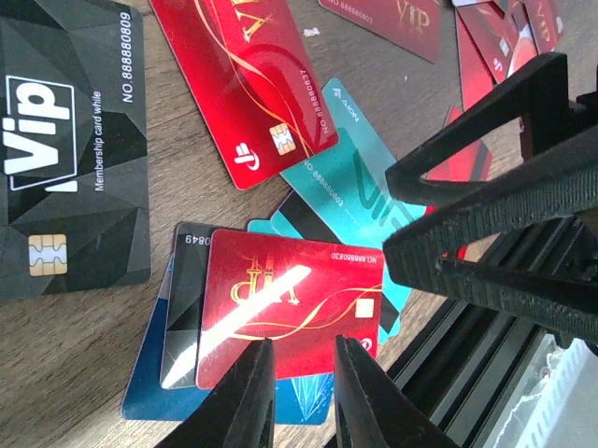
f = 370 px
Prompt: Which side of the black-striped card @ (185, 309), right or left in the image, would need padding to protect it from a sideways knock against the small red VIP card @ (281, 302)?
A. right B. left
Response: A.

Prompt: Which side of the black VIP card @ (70, 159), left or right in the camera view, faces away from the small red VIP card @ (281, 302)?
A. right B. left
Response: B.

Prompt: Under the convention that brightness falls off with distance from the lens in a depth image, which object shows up more brightly, the teal card @ (360, 178) or the black VIP card @ (70, 159)?
A. the black VIP card B. the teal card
Response: A.

Prompt: Which side edge, left or right, would the dark blue card @ (154, 397) leave the frame through if it took the shortest horizontal path out?
A. right B. left
Response: B.

Prompt: If the items were numbered upward starting from the bottom of the picture, which of the small red VIP card @ (281, 302) or the dark blue card @ (154, 397) gets the smaller number?
A. the small red VIP card B. the dark blue card
Response: B.

Prompt: If the arm must grab whichever item is horizontally nearer the left edge of the image, which does it take, the dark blue card @ (154, 397) or the teal card @ (360, 178)?
A. the dark blue card B. the teal card
Response: A.

